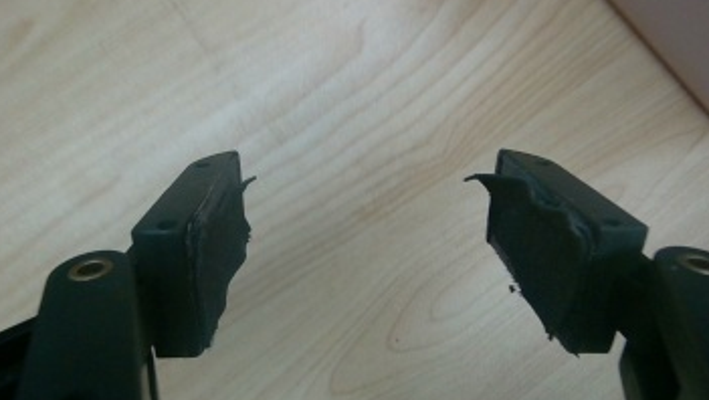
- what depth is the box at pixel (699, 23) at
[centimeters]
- ~18.6 cm
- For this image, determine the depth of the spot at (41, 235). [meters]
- ~0.191 m
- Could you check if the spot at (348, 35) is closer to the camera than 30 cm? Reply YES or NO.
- YES
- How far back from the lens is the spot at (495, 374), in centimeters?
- ~18.5 cm
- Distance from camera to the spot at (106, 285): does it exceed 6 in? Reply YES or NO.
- NO
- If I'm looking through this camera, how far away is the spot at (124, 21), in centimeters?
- ~20.8 cm
